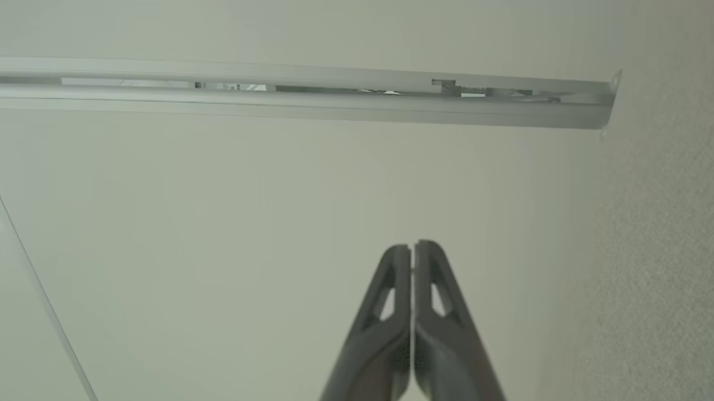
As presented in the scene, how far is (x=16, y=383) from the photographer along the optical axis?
123.3 cm

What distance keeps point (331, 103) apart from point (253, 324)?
0.522m

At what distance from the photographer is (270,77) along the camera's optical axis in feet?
2.442

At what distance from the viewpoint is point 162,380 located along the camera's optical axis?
3.753 feet

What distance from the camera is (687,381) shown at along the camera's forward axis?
219 mm

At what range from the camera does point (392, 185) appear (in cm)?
79.8

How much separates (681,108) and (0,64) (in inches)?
36.83

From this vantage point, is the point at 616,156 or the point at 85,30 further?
the point at 85,30

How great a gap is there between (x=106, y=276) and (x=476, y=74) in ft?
2.719

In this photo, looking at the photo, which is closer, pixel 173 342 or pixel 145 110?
pixel 145 110

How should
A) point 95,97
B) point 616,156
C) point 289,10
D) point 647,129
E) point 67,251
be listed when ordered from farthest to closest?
point 67,251, point 95,97, point 289,10, point 616,156, point 647,129

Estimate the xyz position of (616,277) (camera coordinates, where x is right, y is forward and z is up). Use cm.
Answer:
(18.3, 31.4, -5.5)

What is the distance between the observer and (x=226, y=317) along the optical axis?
1.012 metres

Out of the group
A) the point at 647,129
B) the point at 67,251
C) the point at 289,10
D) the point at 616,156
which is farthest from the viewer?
the point at 67,251

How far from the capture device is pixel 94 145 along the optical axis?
85.1 cm

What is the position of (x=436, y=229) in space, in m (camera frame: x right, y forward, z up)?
(0.138, 0.816, -0.051)

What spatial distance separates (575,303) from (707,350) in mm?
196

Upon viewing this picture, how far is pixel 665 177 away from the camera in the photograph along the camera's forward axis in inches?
10.26

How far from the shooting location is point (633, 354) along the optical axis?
0.912ft

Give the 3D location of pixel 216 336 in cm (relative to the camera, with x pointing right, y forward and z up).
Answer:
(-30.2, 104.3, -29.3)

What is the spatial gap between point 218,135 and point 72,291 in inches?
20.74

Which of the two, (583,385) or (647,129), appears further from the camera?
(583,385)

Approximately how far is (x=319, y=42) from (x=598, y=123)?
440mm
